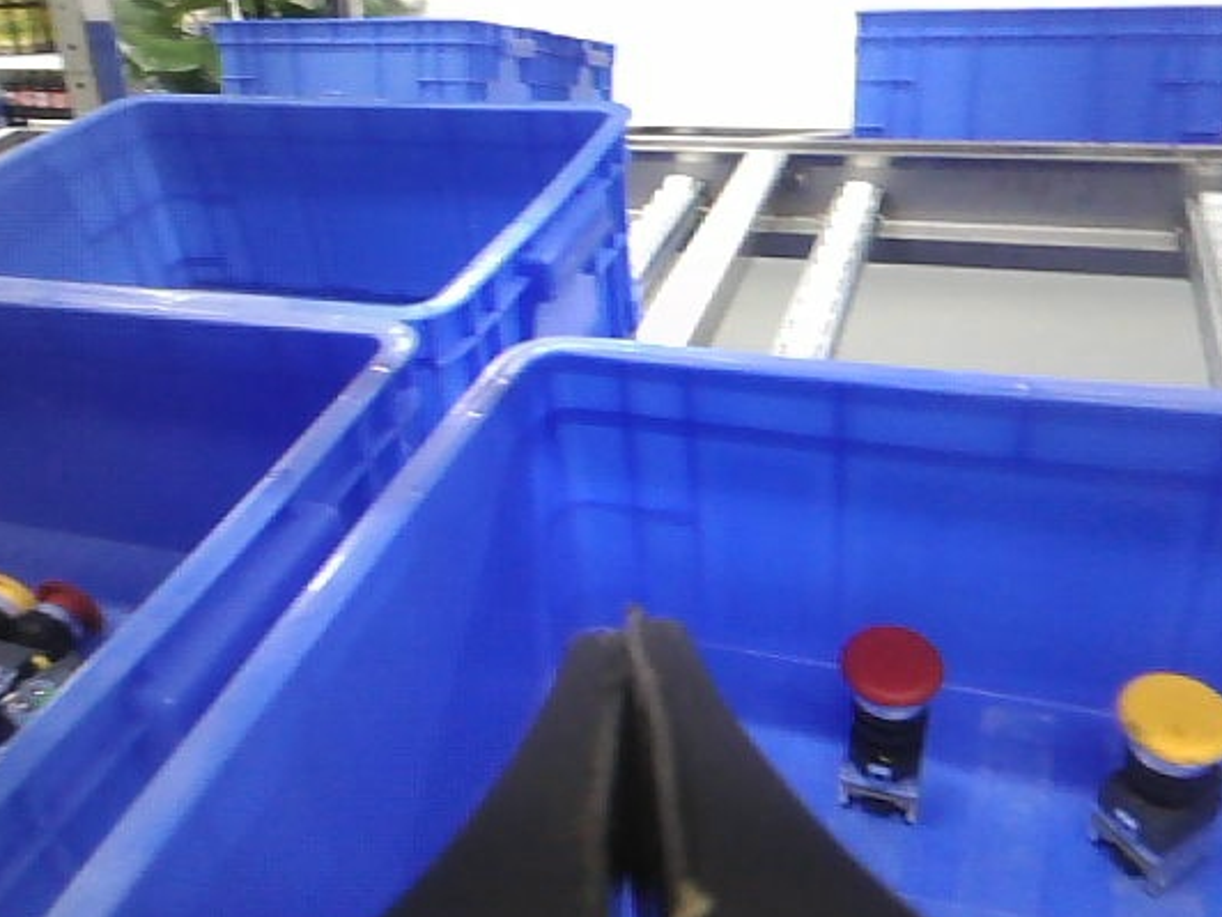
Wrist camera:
Someone sharing the camera's viewpoint is told to glance toward the blue crate at column 1050, row 74. With 12 o'clock straight ahead, should they glance nearer 9 o'clock or 3 o'clock?
[a] 9 o'clock [b] 3 o'clock
-> [b]
If I put my fingers on the right side of the dark red button at column 892, row 665, from the camera's view, are they between the dark red button at column 892, row 665 and the yellow button at column 1177, row 718?
[a] no [b] yes
-> [b]
If a wiper moved leftward across the whole photo, which would it pass later, the dark red button at column 892, row 665 or the yellow button at column 1177, row 718?
[a] the yellow button [b] the dark red button
-> [b]
Going by the picture, should the blue crate at column 1050, row 74 be shifted right or left to make it less off-centre?
[a] right [b] left
-> [b]
If the image were cropped to keep only x < width / 2, would the part of the blue box at column 157, row 451 be cut out?
[a] yes [b] no
-> [b]
